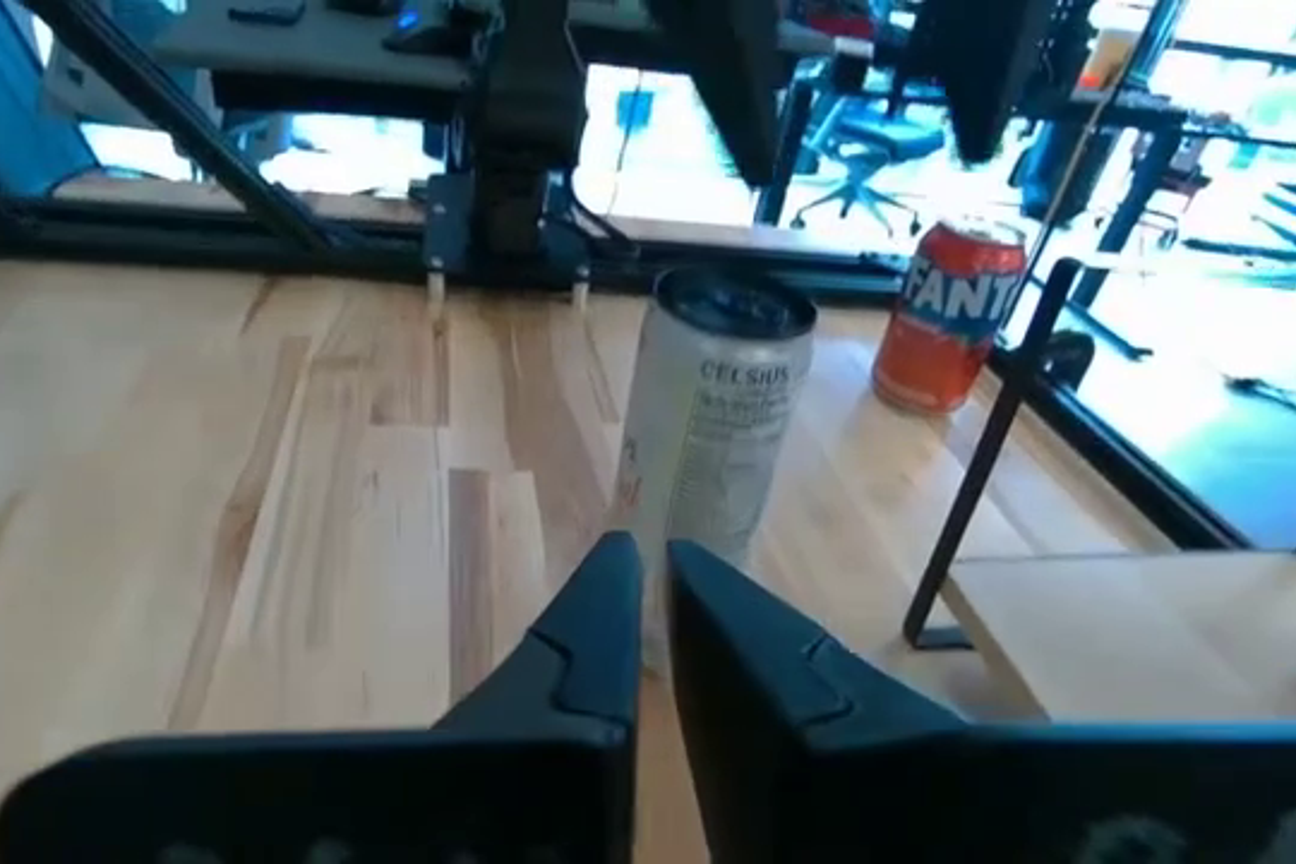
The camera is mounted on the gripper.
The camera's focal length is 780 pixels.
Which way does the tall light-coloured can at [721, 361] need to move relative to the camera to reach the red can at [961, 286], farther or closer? farther
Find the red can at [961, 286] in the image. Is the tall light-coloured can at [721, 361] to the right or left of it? left
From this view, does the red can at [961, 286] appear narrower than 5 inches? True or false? true
